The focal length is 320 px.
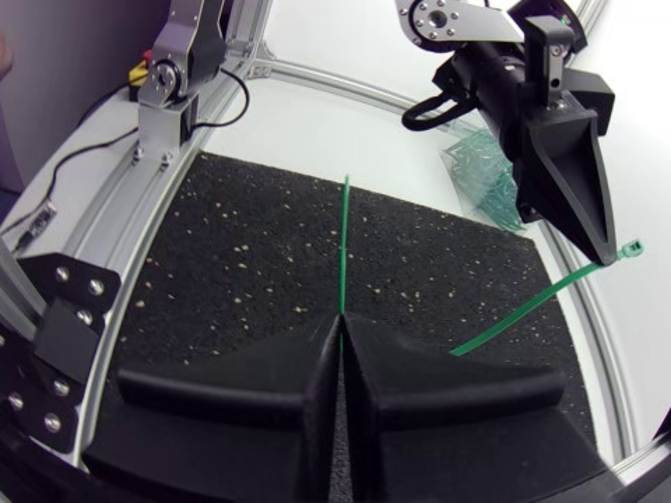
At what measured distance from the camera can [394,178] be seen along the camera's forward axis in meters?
0.507

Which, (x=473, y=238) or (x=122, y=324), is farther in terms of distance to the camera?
(x=473, y=238)

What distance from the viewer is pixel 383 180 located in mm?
492

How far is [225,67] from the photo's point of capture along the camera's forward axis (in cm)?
51.7

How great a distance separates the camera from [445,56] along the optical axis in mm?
607

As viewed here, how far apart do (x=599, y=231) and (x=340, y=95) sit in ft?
2.140

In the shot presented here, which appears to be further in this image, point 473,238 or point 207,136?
point 473,238

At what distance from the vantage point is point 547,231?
58.1 centimetres

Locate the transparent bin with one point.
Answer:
(484, 175)

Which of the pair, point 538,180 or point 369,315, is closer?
point 538,180

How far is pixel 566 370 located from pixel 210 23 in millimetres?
628

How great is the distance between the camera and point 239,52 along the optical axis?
0.555 metres

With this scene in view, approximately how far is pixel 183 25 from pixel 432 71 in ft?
1.968

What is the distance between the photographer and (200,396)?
0.124 feet

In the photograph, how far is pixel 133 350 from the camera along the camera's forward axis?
21.6 centimetres

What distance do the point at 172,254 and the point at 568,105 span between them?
0.339 metres

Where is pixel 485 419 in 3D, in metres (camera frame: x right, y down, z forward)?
(0.022, 0.025, 0.039)

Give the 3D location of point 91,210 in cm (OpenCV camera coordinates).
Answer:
(-25.0, -3.8, 25.2)
